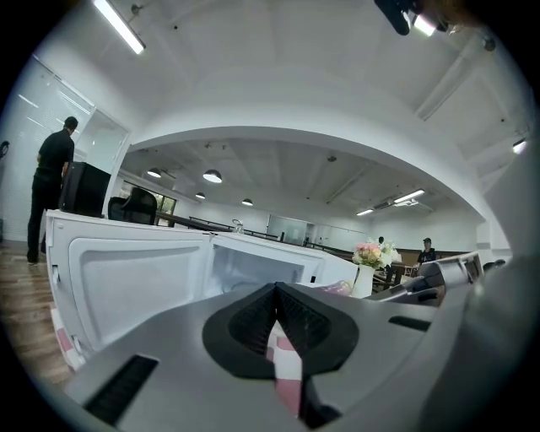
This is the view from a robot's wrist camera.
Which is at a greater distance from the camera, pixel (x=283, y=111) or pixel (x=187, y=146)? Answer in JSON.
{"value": "pixel (x=187, y=146)"}
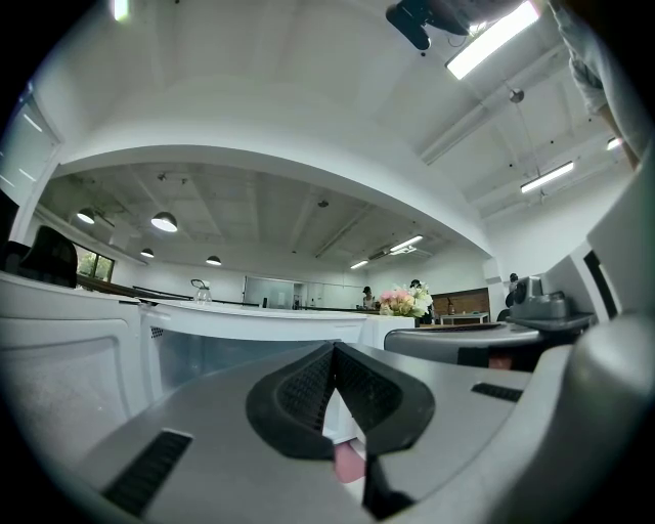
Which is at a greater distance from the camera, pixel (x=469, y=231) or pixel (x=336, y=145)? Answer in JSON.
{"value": "pixel (x=469, y=231)"}
